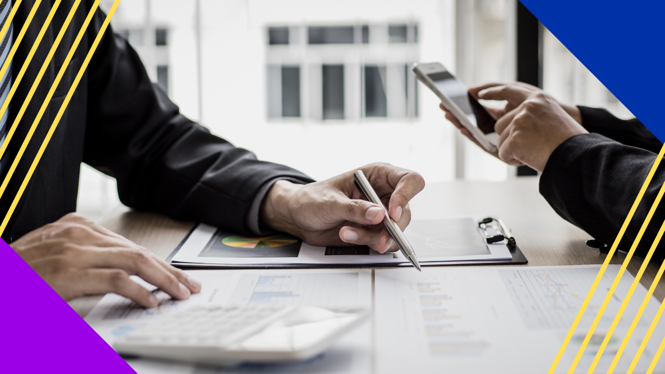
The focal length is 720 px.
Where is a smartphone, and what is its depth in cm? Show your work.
Location: (459, 102)
Edges: (418, 63), (496, 149)
Size in the image = √((496 - 418)² + (149 - 63)²) = 116 px
Physical size ≈ 13.2 cm
Distance = focal length × physical size / size in the image = 720 × 13.2 / 116 = 81.9 cm
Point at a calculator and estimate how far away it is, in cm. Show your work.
Location: (241, 334)
Edges: (113, 344), (368, 314)
Size in the image = √((368 - 113)² + (344 - 314)²) = 257 px
Physical size ≈ 16.6 cm
Distance = focal length × physical size / size in the image = 720 × 16.6 / 257 = 46.5 cm
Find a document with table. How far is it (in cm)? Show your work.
Location: (299, 251)
Edges: (174, 254), (504, 243)
Size in the image = √((504 - 174)² + (254 - 243)²) = 330 px
Physical size ≈ 30.7 cm
Distance = focal length × physical size / size in the image = 720 × 30.7 / 330 = 67.0 cm
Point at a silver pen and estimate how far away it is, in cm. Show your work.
Location: (386, 218)
Edges: (356, 172), (421, 270)
Size in the image = √((421 - 356)² + (270 - 172)²) = 118 px
Physical size ≈ 10.3 cm
Distance = focal length × physical size / size in the image = 720 × 10.3 / 118 = 62.8 cm
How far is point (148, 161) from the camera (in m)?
0.80
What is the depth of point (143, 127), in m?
0.81
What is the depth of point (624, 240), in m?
0.63
